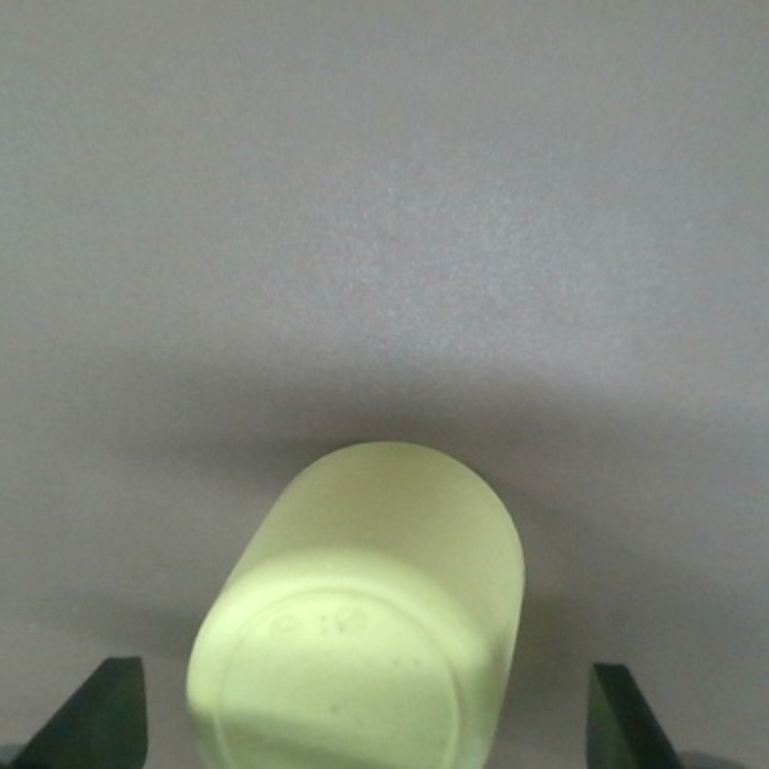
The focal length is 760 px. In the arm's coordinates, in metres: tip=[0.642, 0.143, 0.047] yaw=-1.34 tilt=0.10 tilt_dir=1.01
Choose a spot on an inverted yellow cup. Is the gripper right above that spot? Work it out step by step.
Inverted yellow cup: at (363, 670)
Where the gripper would land: (373, 682)
Error right in the image ~ 0.003 m
Error up in the image ~ 0.017 m
Image right, in the arm's axes = (cos(yaw), sin(yaw)) = (cos(-1.34), sin(-1.34)) = (0.229, -0.973)
Image up, in the arm's axes = (-sin(yaw), cos(yaw)) = (0.973, 0.229)
Move = error right * image right + error up * image up = 0.003 * (0.229, -0.973) + 0.017 * (0.973, 0.229) = (0.017, 0.001) m
Goal = tip + move = (0.642, 0.143) + (0.017, 0.001) = (0.659, 0.144) m
Distance to move = sqrt(0.017**2 + 0.001**2) = 0.017 m
Lined up (within 0.02 m)? 0.017 < 0.02, so yes
